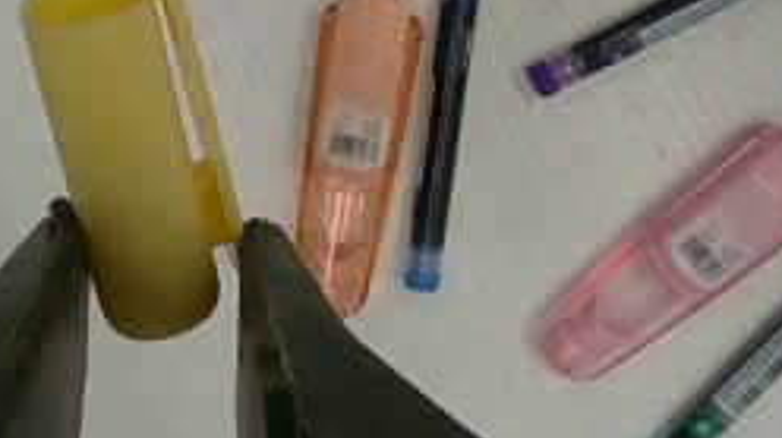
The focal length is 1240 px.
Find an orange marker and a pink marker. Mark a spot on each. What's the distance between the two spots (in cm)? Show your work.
Orange marker: pixel (367, 42), depth ≈ 31.8 cm
Pink marker: pixel (774, 187), depth ≈ 30.6 cm
Gap across the image ≈ 10.7 cm
Depth gap = 31.8 - 30.6 = 1.2 cm
Total distance = √(gap across the image² + depth gap²) = √(10.7² + 1.2²) = 10.8 cm
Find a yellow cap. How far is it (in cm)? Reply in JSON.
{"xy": [159, 203], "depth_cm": 13.6}
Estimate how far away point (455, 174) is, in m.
0.331
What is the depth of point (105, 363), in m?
0.355
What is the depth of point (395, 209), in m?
0.335
